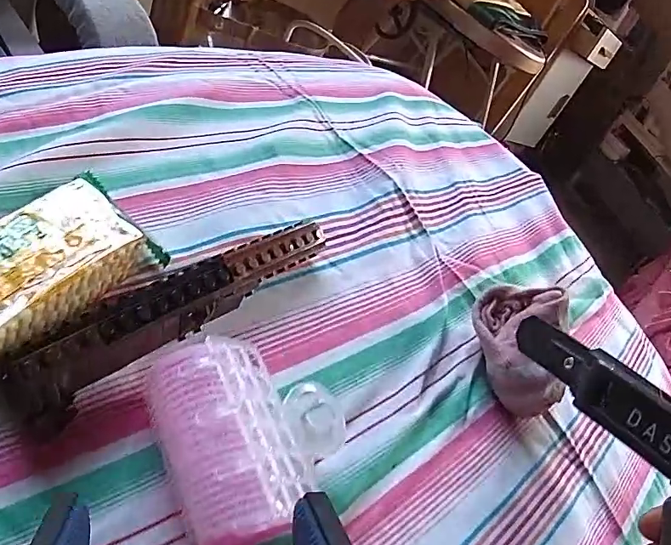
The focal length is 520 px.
Prompt: What is the depth value of pixel (446, 485)? (Unit: inches) Round it. Leave out the unit.
Response: 8

Prompt: What distance is pixel (6, 11) from the camera at? (Unit: inches) Round it. Leave out the unit.
Response: 27

Prompt: how far away is pixel (350, 508) from the camera in this shot
(Unit: inches) Round it. Leave out the unit.
Response: 7

Prompt: Estimate the real-world distance between pixel (446, 485) and pixel (350, 508). (Unit: inches) Round it. Leave out the unit.
Response: 2

Prompt: From where this photo was taken, how far away is pixel (72, 538)? (Unit: inches) Round it. Leave out the unit.
Response: 3

Prompt: Depth to pixel (42, 93), please. (Unit: inches) Round it. Leave out the unit.
Response: 10

Prompt: For this image, determine the depth of pixel (582, 264). (Unit: inches) Round it. Leave out the unit.
Response: 16

Prompt: Depth estimate for pixel (212, 28), please. (Unit: inches) Round it. Leave out the unit.
Response: 31

